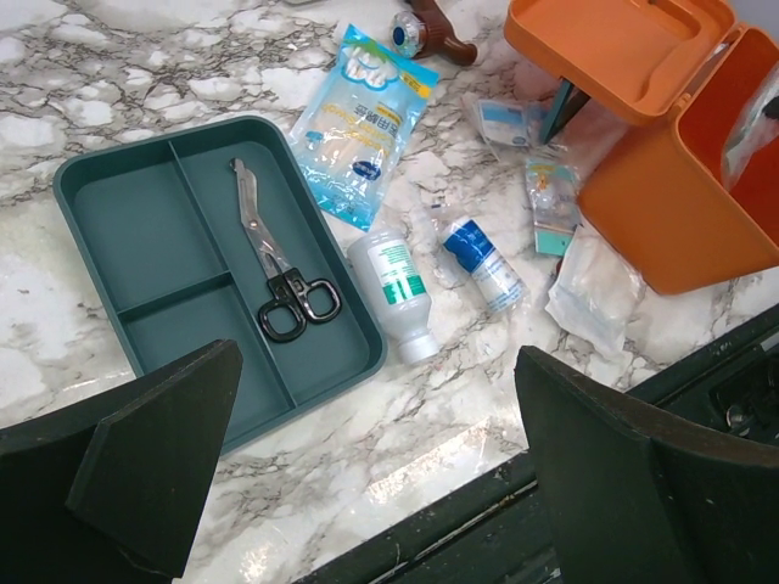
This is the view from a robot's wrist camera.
**If an object sitting exactly at the photo's centre swapped places with the teal tray at pixel (150, 206), which way would that object move, right or left?**
left

**In OpenGL-style texture coordinates with v = 0 at the bottom of the image, which has the smaller v, the white bottle at pixel (380, 256) or the blue packet at pixel (349, 134)?**
the white bottle

**Which side, right or left, should the arm veer to deliberately nudge the teal tray at pixel (150, 206)?**
left

